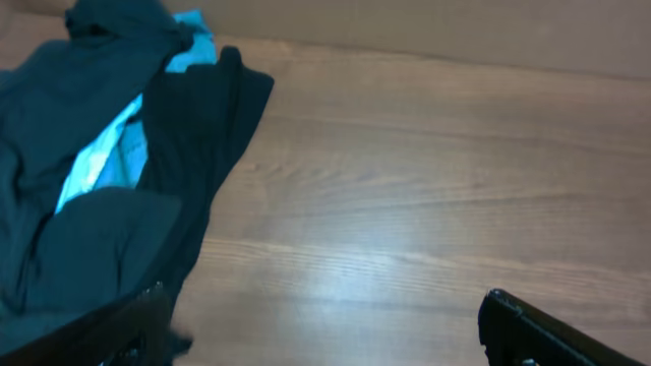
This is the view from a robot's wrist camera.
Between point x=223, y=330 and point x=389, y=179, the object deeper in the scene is point x=389, y=179.
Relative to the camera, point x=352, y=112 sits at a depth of 0.572 metres.
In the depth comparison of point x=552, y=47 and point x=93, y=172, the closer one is point x=93, y=172.
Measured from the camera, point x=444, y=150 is 0.559 metres away.
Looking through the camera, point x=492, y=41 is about 0.585 metres away.
